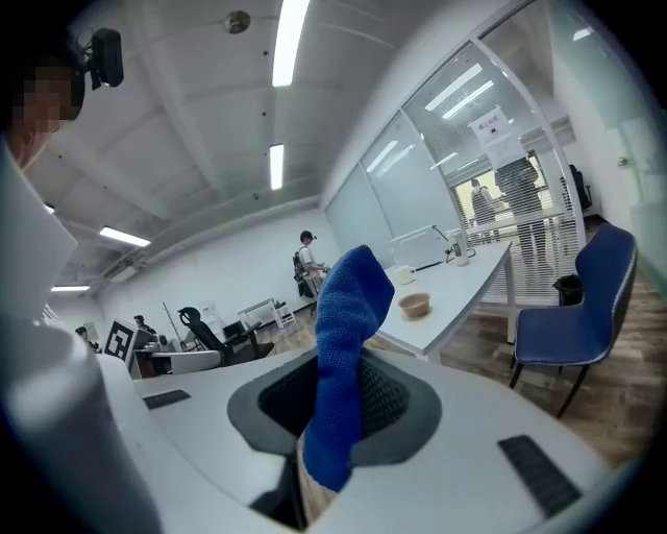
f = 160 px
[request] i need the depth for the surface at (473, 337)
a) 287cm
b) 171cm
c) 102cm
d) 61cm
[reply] c) 102cm
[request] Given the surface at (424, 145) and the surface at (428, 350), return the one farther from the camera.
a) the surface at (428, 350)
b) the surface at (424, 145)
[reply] b) the surface at (424, 145)
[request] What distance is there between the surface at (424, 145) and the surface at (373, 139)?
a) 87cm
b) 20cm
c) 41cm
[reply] a) 87cm
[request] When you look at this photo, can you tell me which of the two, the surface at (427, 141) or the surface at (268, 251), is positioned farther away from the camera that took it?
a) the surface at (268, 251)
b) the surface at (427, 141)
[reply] a) the surface at (268, 251)
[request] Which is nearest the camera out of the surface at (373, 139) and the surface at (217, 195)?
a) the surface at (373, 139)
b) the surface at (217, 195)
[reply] a) the surface at (373, 139)
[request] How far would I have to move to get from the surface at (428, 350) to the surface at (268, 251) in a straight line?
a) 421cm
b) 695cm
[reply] a) 421cm
